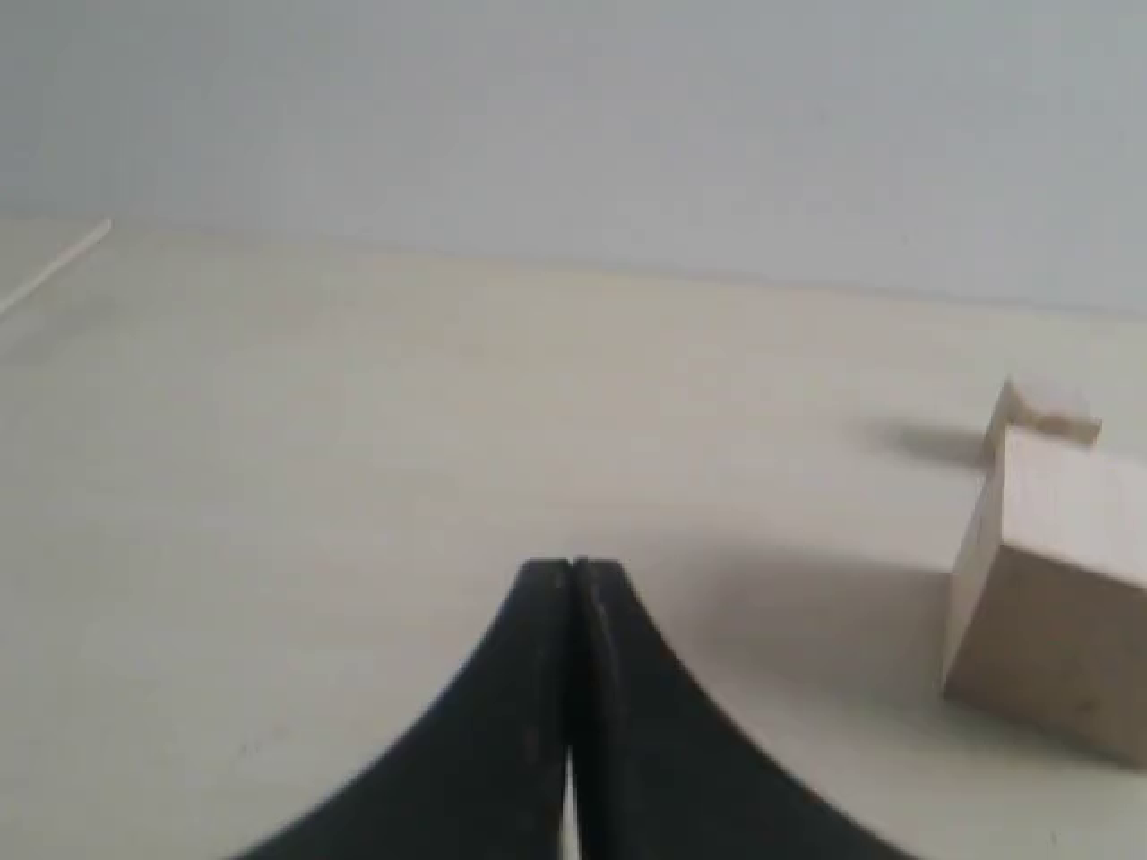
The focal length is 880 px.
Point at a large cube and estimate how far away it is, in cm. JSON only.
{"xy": [1058, 592], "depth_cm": 31.5}
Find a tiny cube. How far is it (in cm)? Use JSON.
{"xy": [1040, 414], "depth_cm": 47.6}
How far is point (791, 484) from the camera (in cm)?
47.2
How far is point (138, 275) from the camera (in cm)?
62.8
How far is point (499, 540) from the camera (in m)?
0.418
